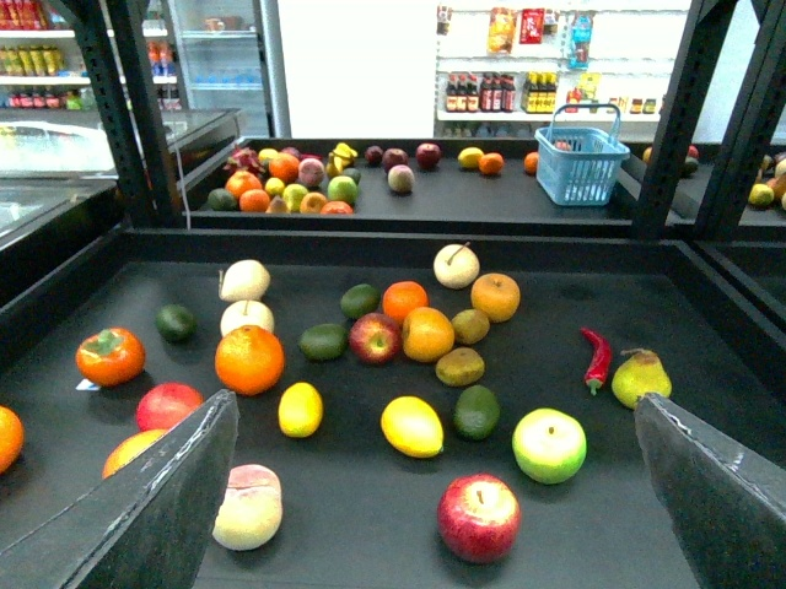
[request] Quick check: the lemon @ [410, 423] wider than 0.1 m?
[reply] no
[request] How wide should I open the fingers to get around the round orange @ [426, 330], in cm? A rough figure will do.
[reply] 8 cm
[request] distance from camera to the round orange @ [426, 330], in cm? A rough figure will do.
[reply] 74 cm
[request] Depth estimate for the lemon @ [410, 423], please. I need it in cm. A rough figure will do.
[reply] 60 cm
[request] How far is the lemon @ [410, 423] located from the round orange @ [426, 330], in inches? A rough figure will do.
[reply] 7 in
